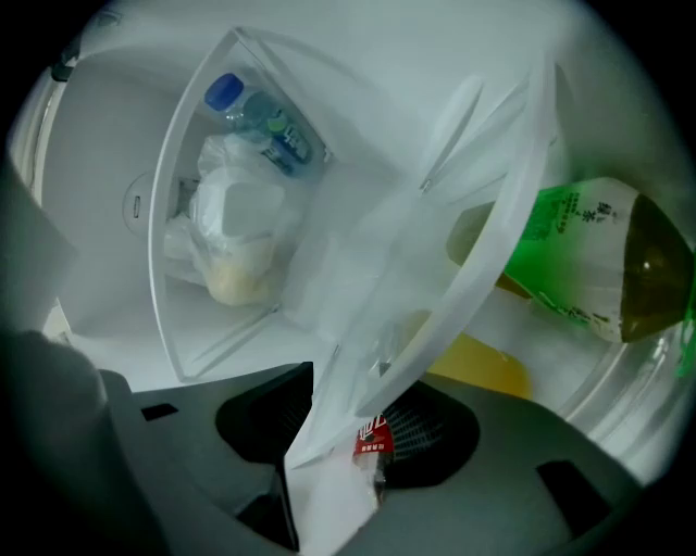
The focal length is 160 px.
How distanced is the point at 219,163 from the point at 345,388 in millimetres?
402

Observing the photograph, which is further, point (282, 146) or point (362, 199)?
point (362, 199)

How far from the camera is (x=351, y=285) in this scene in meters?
0.352

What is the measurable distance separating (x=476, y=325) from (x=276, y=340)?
403mm

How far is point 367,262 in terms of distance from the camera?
0.333m

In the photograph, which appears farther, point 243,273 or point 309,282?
point 309,282

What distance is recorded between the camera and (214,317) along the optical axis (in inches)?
11.55

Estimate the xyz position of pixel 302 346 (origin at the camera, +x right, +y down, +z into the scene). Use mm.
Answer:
(-101, 149, 347)

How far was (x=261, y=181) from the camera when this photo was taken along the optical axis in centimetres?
18.3

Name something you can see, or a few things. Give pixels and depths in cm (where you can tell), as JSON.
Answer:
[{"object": "blue-capped bottle", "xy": [256, 114]}, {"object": "plastic bag", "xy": [234, 234], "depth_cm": 18.2}, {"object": "green tea bottle", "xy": [598, 273]}]

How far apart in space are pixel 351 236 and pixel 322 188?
0.121 metres

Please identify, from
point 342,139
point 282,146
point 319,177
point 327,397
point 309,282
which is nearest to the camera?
point 282,146

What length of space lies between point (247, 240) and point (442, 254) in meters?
0.335

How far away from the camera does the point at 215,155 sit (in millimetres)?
128

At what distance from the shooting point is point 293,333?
14.53 inches

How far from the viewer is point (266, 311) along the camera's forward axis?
1.255 feet

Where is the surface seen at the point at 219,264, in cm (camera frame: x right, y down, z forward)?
(-20.3, -2.6, 22.0)

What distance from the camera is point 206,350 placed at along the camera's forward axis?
22.5 centimetres
